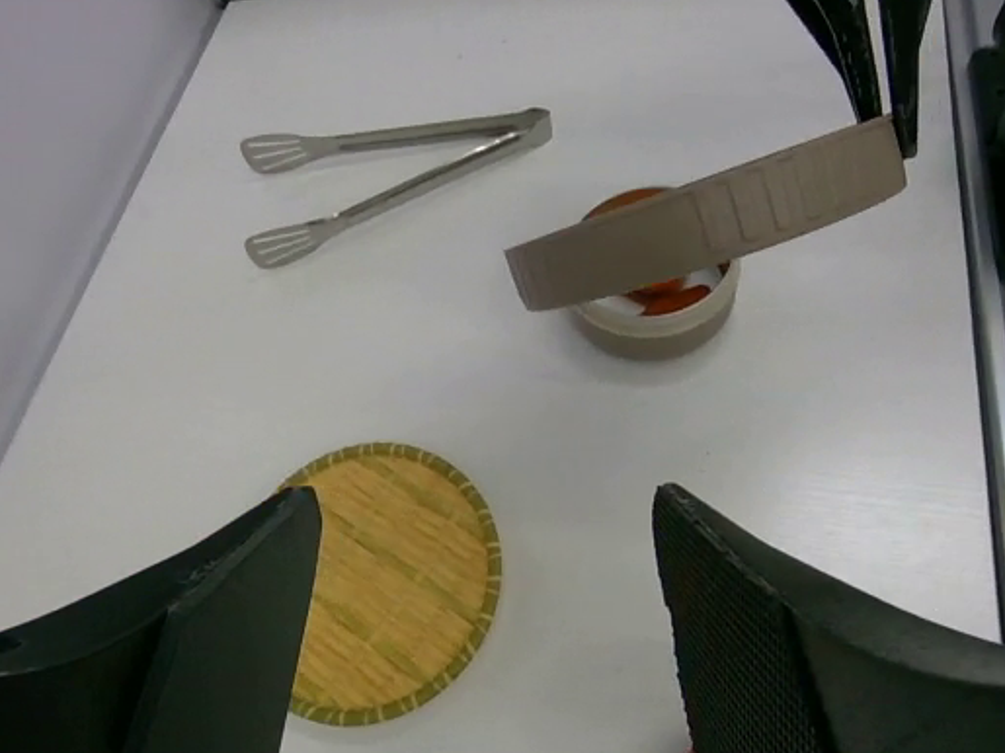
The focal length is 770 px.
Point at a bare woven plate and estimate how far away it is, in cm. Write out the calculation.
Location: (406, 592)
Edge pixels: (391, 443), (398, 714)
Size in pixels = sqrt((398 - 391)**2 + (714 - 443)**2) = 271 px
True size ~ 17.1 cm
Distance = focal length * true size / size in pixels = 770 * 17.1 / 271 = 48.6 cm
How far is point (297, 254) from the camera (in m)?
0.637
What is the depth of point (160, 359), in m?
0.624
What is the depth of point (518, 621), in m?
0.462
